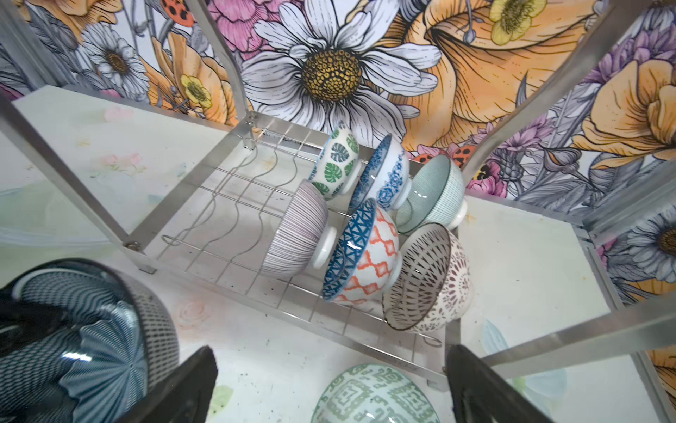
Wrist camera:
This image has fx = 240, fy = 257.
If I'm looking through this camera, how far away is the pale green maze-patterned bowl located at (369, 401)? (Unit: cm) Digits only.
24.3
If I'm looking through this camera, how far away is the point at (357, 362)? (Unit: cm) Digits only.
27.6
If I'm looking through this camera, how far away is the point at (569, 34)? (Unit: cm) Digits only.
29.9
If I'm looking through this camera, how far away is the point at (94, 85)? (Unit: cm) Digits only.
53.9
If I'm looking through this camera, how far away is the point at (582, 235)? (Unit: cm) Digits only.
45.6
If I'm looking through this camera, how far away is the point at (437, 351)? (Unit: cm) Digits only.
29.2
